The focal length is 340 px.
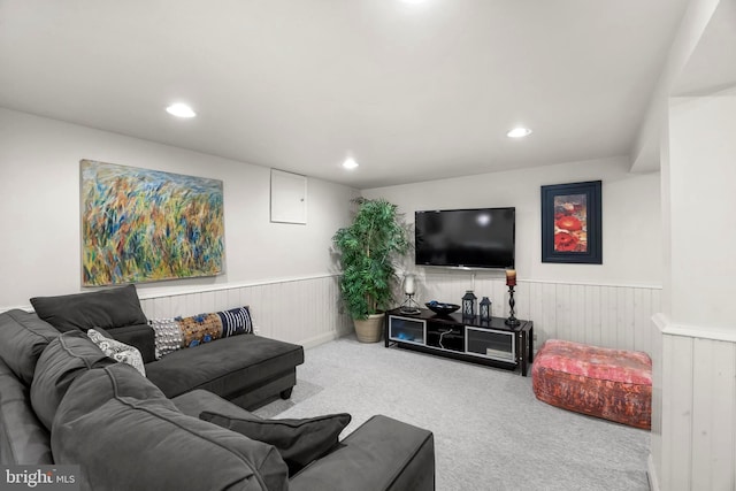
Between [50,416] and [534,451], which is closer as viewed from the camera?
[50,416]

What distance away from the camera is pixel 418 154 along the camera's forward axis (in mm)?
3414

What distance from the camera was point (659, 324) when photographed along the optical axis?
5.46 ft

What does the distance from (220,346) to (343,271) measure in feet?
7.88

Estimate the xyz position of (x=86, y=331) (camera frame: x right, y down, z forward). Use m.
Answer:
(-1.85, 0.57, 2.22)

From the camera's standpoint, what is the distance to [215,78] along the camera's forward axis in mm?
1853

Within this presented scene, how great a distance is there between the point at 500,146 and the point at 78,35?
3.01m

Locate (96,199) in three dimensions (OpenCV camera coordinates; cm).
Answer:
(-212, -36, 262)

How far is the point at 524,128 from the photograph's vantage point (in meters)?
2.64

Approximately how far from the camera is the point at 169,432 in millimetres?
759

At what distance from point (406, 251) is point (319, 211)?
138 centimetres

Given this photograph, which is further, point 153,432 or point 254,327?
point 254,327

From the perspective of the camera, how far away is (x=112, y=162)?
2725 mm

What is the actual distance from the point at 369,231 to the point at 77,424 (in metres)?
4.04

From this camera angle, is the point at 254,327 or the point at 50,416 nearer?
the point at 50,416

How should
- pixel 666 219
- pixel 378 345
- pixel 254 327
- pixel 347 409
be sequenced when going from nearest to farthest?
pixel 666 219 < pixel 347 409 < pixel 254 327 < pixel 378 345

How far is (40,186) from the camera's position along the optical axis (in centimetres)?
238

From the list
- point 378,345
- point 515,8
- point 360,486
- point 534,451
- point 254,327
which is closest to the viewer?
point 360,486

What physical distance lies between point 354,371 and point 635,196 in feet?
11.1

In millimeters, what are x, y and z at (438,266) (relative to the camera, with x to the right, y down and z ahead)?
(954, 279, 4531)

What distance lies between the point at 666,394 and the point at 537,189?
9.27 feet

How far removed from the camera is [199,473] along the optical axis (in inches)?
25.3

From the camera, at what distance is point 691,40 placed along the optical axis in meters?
1.22
